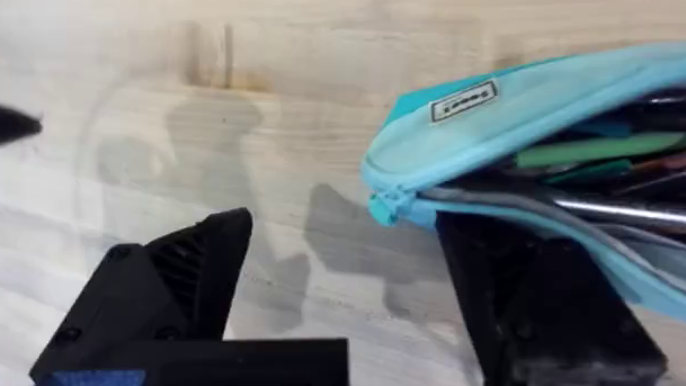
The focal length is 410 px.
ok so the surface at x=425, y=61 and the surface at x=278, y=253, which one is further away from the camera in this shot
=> Of the surface at x=425, y=61 and the surface at x=278, y=253, the one with the larger depth is the surface at x=278, y=253.
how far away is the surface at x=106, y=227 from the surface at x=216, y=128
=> Measured in 3D, the distance from the surface at x=216, y=128 to the surface at x=106, y=227 is 0.152 meters.
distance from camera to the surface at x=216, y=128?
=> The range from the camera to the surface at x=216, y=128 is 0.311 meters.
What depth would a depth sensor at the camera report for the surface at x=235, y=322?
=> The estimated depth of the surface at x=235, y=322 from the camera is 0.328 meters.
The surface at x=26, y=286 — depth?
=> The image puts the surface at x=26, y=286 at a depth of 0.420 meters.
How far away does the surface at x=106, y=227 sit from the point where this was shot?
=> The surface at x=106, y=227 sits 0.368 meters from the camera.
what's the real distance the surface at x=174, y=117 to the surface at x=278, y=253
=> Going straight from the surface at x=174, y=117 to the surface at x=278, y=253 covers 0.137 meters.
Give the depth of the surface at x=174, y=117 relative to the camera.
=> The distance between the lens and the surface at x=174, y=117 is 0.325 meters.
